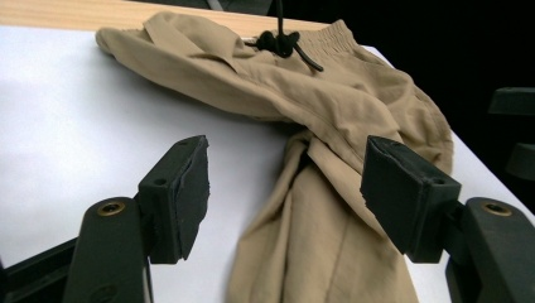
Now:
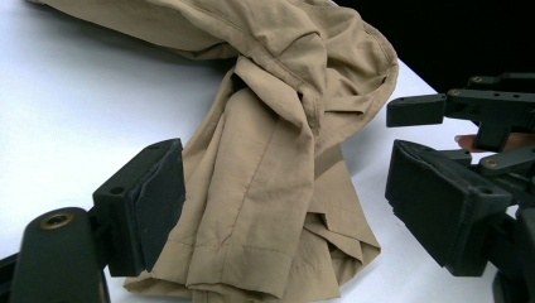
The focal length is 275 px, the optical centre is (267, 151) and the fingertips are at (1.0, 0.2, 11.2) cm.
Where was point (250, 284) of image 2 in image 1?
out of view
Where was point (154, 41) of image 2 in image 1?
[227, 108]
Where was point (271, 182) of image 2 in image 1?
[354, 294]
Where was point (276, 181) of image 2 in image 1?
[360, 294]
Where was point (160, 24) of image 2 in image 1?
[240, 100]
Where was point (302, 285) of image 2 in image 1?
out of view
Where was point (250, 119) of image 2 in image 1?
[325, 211]
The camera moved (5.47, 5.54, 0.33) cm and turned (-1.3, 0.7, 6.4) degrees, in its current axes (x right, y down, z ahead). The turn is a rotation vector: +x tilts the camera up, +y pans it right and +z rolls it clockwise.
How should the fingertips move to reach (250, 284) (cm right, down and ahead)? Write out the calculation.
Match in image 1: out of view, so can't triangulate
Depth by eye ~ 13.4 cm
Right of the camera = (x - centre x) * depth / focal length = (250 - 267) * 13.4 / 275 = -0.8 cm
Down from the camera = (y - centre y) * depth / focal length = (284 - 151) * 13.4 / 275 = 6.5 cm
From the fingertips = (right, down, depth) - fingertips = (-0.8, 6.5, 13.4) - (1.0, 0.2, 11.2) = (-1.8, 6.3, 2.2) cm
Would the fingertips close on that exact spot? no
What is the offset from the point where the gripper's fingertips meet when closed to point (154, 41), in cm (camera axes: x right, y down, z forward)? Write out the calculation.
Match in image 1: (227, 108)
Lens distortion: small
Without the rotation = (227, 108) rotated by (1.3, -0.7, -6.4) degrees = (218, 106)
Shift in y = 106 - 41 = 65 px
Pixels from centre = 106 - 151 = -45 px
Depth = (focal length * move down - pixels from centre * move ahead) / shift = (275 * 5.54 - (-45) * 0.33) / 65 = (1523.5 - (-14.85)) / 65 = 1538.35 / 65 = 23.7 cm
Right of the camera = (x - centre x) * depth / focal length = (154 - 267) * 23.7 / 275 = -9.7 cm
Down from the camera = (y - centre y) * depth / focal length = (41 - 151) * 23.7 / 275 = -9.5 cm
From the fingertips = (right, down, depth) - fingertips = (-9.7, -9.5, 23.7) - (1.0, 0.2, 11.2) = (-10.7, -9.7, 12.5) cm
Would the fingertips close on that exact spot? no
